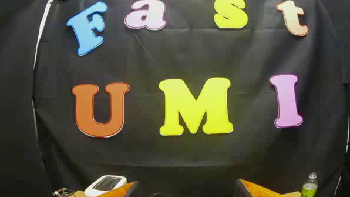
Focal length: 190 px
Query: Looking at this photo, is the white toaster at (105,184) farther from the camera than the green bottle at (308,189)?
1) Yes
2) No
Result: 1
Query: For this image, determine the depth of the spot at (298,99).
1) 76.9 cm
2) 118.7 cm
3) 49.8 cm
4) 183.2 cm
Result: 1
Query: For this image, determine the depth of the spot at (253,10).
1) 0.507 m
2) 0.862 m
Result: 2
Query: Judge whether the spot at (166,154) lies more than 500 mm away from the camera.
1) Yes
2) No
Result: 1
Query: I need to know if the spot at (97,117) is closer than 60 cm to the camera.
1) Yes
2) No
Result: 2
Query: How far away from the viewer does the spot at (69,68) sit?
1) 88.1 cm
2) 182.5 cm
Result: 1
